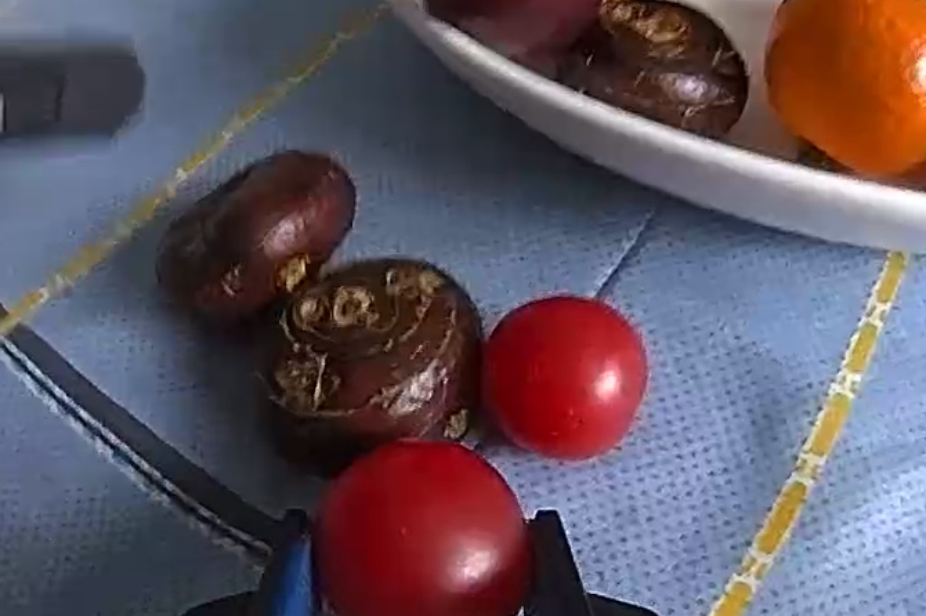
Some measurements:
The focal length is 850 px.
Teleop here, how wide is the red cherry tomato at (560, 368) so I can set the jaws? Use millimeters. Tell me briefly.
Best guess: 27 mm.

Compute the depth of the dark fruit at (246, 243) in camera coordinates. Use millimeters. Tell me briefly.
Close to 150 mm.

